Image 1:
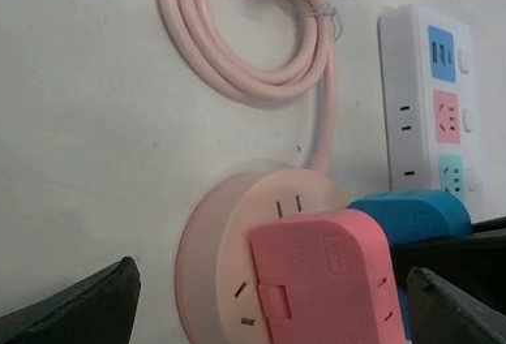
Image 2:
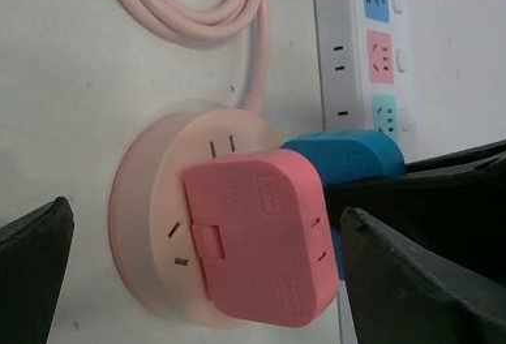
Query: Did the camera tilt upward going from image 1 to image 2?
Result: no
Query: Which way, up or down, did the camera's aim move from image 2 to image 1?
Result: up
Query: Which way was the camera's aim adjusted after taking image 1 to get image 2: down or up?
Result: down
